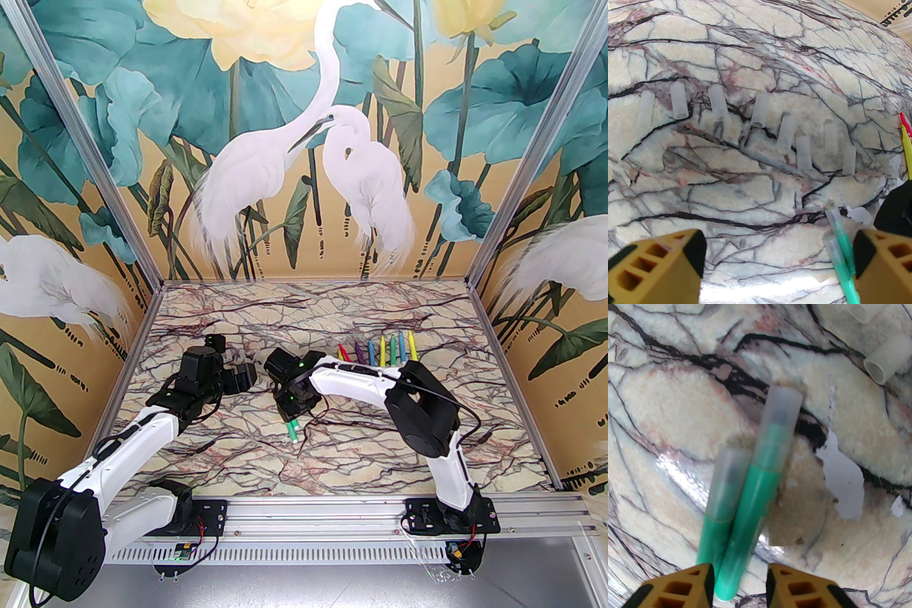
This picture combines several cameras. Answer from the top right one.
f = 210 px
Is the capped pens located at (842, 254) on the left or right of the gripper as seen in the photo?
Right.

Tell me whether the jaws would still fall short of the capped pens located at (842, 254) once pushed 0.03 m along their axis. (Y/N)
Y.

